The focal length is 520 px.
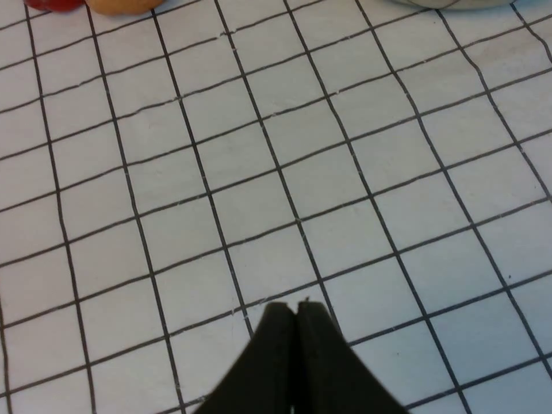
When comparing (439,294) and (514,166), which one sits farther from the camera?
(514,166)

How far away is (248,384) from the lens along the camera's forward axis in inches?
3.18

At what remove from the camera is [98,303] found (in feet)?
1.020

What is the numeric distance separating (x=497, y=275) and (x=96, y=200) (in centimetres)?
24.8

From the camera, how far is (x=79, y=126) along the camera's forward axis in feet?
1.178

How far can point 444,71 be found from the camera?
13.45 inches

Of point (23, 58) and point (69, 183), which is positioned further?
point (23, 58)

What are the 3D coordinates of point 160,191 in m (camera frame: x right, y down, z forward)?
(-0.074, -0.010, 0.334)

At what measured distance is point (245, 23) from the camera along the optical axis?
1.230ft

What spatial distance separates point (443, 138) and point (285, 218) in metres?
0.111

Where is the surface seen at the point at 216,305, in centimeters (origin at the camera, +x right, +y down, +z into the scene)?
(-3.5, 5.7, 30.2)

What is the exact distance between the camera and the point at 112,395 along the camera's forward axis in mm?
290

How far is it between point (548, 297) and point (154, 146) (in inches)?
10.01

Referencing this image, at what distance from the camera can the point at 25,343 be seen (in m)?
0.307

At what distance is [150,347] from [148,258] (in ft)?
0.176

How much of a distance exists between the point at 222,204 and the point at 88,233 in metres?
0.086

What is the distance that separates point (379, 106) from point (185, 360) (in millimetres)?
198

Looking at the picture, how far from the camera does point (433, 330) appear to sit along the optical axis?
11.12 inches

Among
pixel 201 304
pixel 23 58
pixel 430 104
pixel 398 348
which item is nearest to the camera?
pixel 398 348

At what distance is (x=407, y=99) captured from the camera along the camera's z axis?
1.106ft

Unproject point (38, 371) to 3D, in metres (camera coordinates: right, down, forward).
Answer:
(-0.136, 0.094, 0.300)

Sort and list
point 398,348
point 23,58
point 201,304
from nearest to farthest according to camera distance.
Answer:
point 398,348 → point 201,304 → point 23,58

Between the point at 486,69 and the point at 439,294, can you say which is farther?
the point at 486,69
